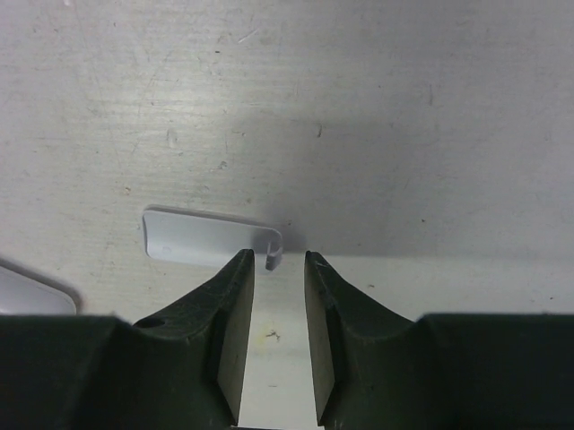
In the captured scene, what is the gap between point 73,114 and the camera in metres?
0.125

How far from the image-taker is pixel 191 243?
0.510ft

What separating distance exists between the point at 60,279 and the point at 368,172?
15.4 centimetres

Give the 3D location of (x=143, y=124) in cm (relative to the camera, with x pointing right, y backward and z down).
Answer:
(-5.1, -12.6, -3.2)

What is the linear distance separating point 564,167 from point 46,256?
0.220m

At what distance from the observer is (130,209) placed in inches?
5.77

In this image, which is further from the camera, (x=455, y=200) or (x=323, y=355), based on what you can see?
(x=455, y=200)

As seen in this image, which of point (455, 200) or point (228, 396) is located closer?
point (228, 396)

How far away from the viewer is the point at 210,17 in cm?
10.6

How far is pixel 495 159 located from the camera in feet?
0.418

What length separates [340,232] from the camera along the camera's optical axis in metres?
0.149

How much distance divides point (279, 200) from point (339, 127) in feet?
0.122

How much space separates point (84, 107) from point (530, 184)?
16.6 centimetres

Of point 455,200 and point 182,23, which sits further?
point 455,200

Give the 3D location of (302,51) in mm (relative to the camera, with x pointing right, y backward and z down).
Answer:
(6, -110, -51)

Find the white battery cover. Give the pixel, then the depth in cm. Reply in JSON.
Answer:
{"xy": [202, 239], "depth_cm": 15.4}

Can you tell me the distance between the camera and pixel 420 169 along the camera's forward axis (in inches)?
5.16

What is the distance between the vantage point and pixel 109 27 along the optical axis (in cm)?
10.8
